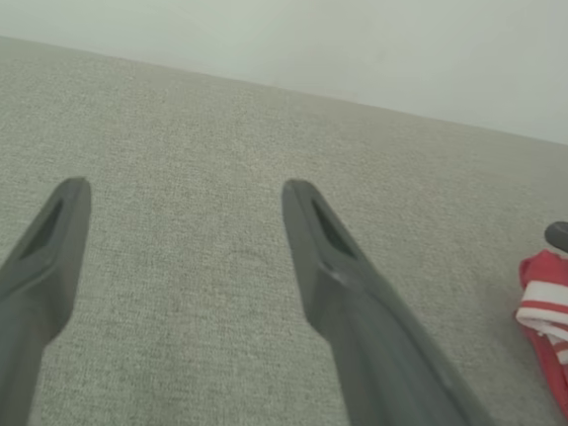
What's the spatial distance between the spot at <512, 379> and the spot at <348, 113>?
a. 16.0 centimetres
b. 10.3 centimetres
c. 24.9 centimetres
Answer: c.
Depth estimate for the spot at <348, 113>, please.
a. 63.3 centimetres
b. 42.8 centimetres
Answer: b.
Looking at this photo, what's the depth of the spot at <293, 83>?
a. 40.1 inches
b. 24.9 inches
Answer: b.
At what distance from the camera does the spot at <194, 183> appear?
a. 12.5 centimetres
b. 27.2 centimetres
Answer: b.
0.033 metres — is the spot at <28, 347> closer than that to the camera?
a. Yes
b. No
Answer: b.
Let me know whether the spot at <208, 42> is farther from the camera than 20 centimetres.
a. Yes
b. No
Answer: a.
